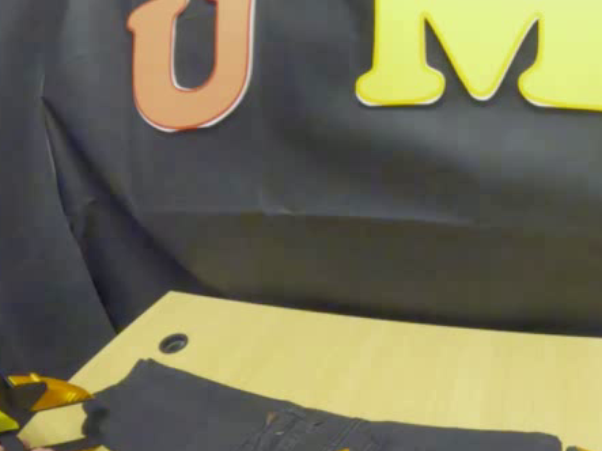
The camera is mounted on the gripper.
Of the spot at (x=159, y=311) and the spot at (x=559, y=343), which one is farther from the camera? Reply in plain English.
The farther one is the spot at (x=159, y=311).
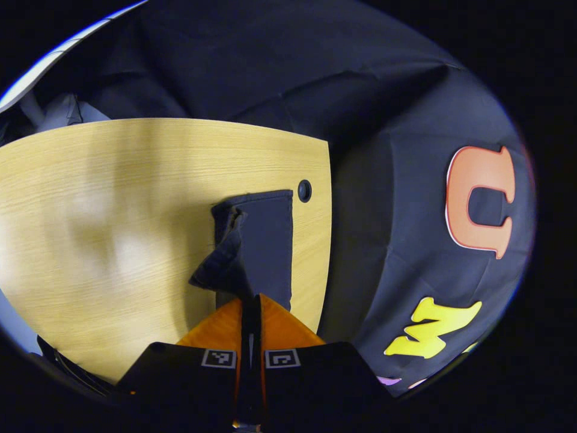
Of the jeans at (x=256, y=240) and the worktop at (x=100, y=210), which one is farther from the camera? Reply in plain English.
The farther one is the jeans.
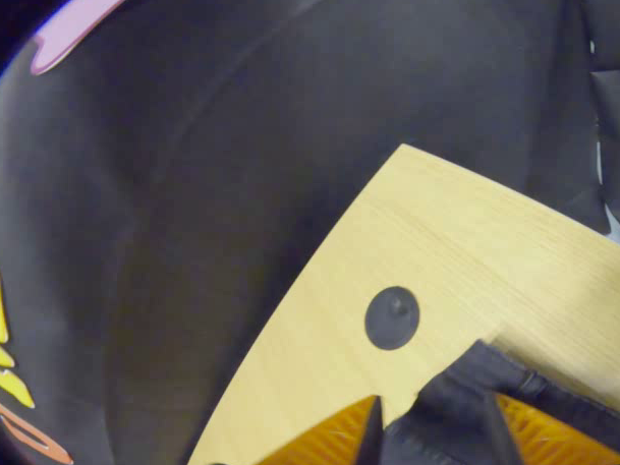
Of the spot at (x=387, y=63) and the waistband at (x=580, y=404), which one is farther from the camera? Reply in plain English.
The farther one is the spot at (x=387, y=63).
